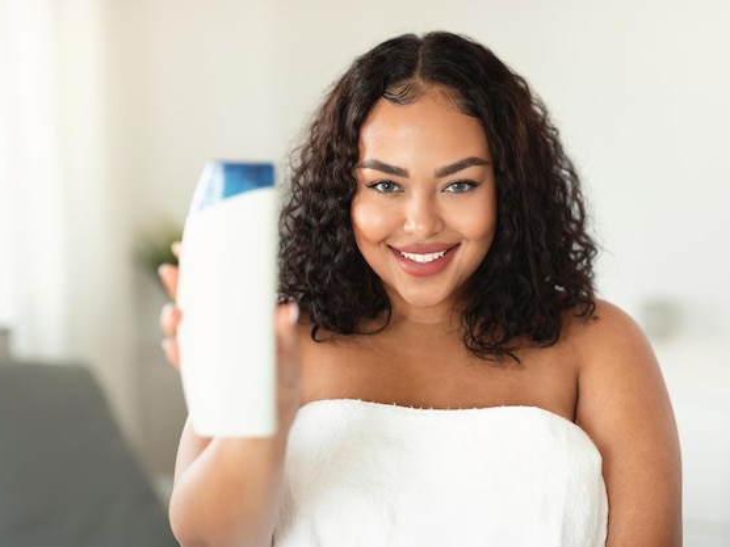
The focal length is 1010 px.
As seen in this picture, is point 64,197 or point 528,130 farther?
point 64,197

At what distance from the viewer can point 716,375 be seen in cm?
190

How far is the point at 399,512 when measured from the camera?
0.82 meters

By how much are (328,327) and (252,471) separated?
0.25 m

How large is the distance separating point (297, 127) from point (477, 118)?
54.5 inches

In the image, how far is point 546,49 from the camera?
194cm

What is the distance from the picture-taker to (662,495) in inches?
33.1

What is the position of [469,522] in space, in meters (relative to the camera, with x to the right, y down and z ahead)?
(0.09, 0.20, 0.82)

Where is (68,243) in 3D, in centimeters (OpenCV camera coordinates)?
(-60, -6, 203)

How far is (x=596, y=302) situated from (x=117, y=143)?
1465mm

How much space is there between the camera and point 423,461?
85 centimetres

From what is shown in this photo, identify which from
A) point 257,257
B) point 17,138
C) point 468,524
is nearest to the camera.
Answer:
point 257,257

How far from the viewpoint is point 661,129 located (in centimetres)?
187

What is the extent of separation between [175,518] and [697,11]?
146cm

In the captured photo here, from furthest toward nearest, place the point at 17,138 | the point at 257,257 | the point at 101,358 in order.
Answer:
1. the point at 101,358
2. the point at 17,138
3. the point at 257,257

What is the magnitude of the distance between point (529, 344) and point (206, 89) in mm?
1520

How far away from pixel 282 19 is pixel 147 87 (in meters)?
0.33

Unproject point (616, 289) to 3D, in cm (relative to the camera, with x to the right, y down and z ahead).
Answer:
(48, 3, 192)

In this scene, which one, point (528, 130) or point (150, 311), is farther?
point (150, 311)

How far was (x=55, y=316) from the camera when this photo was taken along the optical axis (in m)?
1.98

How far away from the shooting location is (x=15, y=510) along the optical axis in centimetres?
175

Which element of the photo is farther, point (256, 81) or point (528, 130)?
point (256, 81)

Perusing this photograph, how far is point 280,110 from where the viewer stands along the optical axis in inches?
88.5
